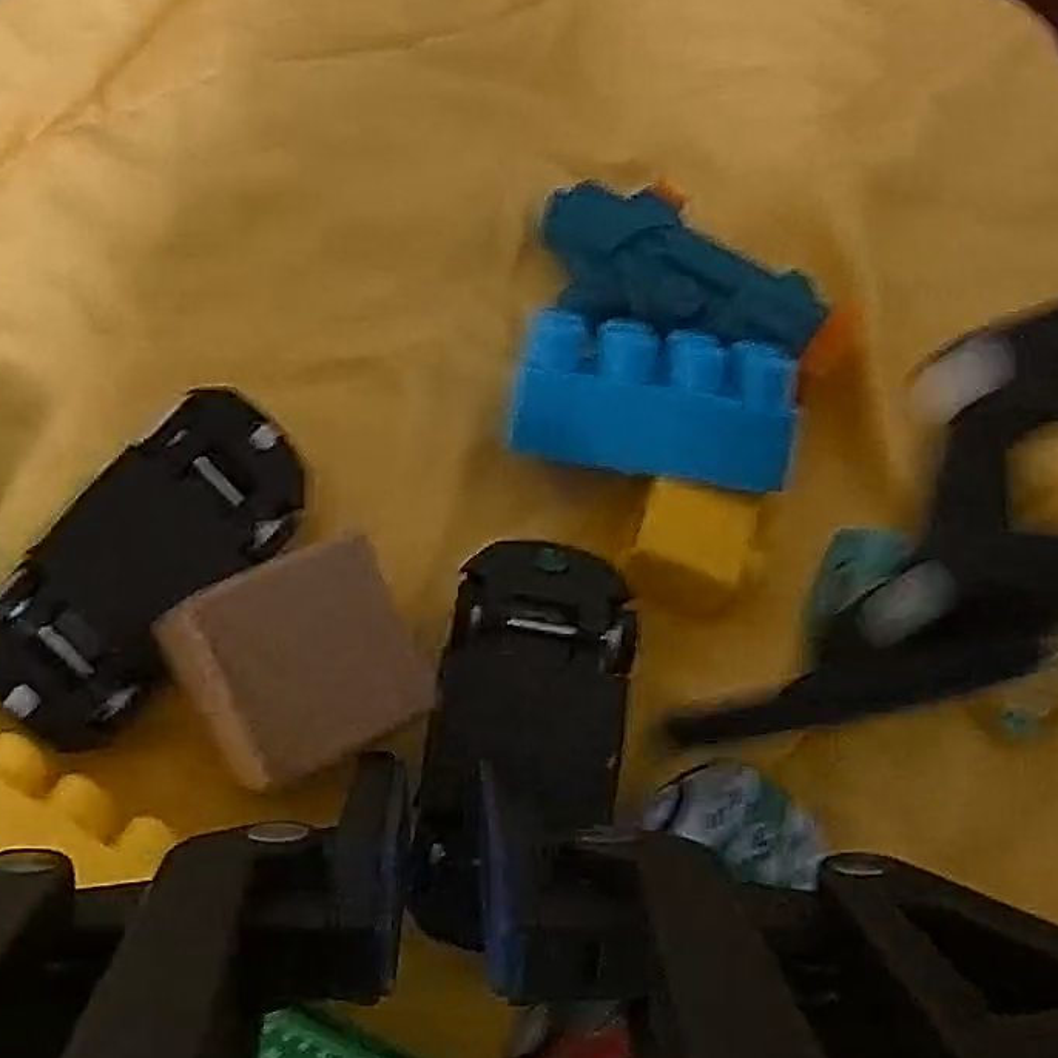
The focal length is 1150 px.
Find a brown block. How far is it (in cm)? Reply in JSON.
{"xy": [293, 660], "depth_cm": 15.8}
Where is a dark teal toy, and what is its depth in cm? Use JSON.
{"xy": [671, 267], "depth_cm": 21.7}
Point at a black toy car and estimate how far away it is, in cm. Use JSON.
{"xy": [535, 660], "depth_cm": 17.2}
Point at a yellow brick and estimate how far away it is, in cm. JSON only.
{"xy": [47, 807], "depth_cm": 15.4}
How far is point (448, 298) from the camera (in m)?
0.223
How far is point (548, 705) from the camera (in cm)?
16.7
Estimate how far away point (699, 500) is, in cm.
19.7
